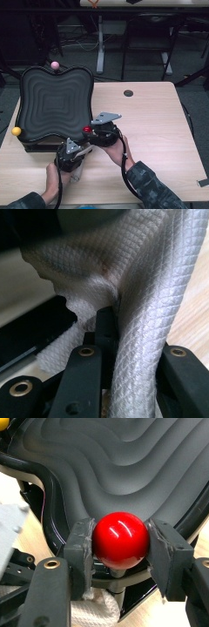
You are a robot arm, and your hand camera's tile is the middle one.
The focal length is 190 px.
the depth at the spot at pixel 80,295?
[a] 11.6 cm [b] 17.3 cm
a
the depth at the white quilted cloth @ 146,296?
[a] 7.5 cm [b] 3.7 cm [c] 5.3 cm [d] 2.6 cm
a
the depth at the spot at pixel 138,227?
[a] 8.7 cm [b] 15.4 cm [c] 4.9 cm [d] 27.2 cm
a
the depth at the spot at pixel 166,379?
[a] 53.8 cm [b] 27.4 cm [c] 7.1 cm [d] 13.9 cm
c
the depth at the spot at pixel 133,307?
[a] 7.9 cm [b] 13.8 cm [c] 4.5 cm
a
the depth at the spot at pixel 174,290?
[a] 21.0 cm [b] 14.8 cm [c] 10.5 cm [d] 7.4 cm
d
